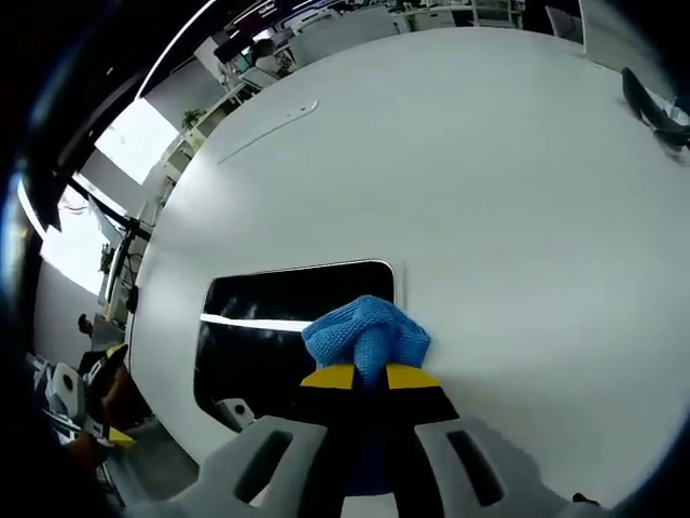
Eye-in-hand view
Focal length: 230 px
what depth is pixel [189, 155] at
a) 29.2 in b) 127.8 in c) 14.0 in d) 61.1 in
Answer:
b
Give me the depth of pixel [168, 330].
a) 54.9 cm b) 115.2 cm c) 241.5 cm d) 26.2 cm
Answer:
d
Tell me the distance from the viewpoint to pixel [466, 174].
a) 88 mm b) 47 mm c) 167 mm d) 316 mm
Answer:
c
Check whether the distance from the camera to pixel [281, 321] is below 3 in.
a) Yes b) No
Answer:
b
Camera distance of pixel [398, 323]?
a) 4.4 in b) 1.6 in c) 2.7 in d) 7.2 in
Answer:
a
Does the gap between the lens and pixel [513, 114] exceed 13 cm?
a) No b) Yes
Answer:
b
